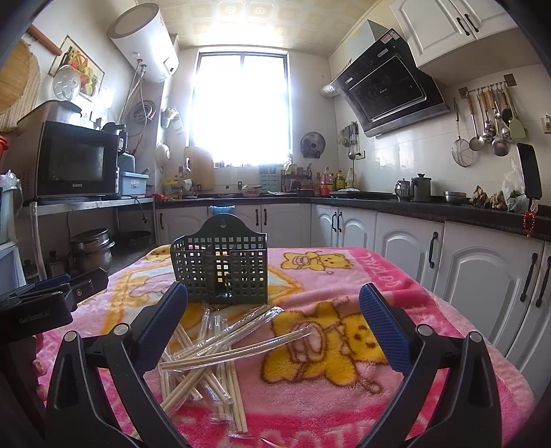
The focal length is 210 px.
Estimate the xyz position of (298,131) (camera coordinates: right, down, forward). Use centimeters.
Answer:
(27.2, -104.4, 216.0)

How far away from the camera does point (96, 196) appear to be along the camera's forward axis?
28.58 inches

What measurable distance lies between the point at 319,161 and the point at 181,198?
1.47 m

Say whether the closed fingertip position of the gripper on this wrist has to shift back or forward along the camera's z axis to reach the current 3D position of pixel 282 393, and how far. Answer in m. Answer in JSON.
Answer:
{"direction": "forward", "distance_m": 0.042}

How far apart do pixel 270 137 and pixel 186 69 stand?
1380 millimetres

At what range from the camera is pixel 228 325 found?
299mm

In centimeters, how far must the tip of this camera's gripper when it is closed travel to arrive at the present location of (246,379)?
15.2

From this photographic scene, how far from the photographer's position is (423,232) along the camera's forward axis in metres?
0.63

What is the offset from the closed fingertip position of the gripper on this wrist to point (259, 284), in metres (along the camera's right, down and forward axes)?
(-0.026, 0.066, 0.235)

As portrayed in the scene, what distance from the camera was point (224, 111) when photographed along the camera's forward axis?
207.9cm

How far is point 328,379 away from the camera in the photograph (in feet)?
0.61

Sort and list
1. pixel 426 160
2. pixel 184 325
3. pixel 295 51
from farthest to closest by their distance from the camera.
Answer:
1. pixel 295 51
2. pixel 426 160
3. pixel 184 325

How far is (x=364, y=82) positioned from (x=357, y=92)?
15.2cm

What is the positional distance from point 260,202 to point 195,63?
197.7cm

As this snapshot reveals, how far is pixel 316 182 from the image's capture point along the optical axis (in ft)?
7.06

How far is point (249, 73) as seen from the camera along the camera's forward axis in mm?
2085

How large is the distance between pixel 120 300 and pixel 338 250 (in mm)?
680

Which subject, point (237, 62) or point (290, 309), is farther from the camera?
point (237, 62)

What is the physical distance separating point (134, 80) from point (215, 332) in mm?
1959

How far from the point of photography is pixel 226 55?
2005 mm

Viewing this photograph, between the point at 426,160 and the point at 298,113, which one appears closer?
the point at 426,160

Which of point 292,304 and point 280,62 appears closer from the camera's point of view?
point 292,304

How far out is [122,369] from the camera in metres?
0.04

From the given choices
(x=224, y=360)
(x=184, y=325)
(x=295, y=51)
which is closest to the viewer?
(x=224, y=360)

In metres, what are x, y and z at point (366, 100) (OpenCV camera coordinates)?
(0.727, -0.994, 1.332)

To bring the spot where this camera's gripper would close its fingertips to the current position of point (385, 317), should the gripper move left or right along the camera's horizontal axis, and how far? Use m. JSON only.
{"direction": "right", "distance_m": 0.048}

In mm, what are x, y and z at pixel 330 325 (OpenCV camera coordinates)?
(89, 155, 298)
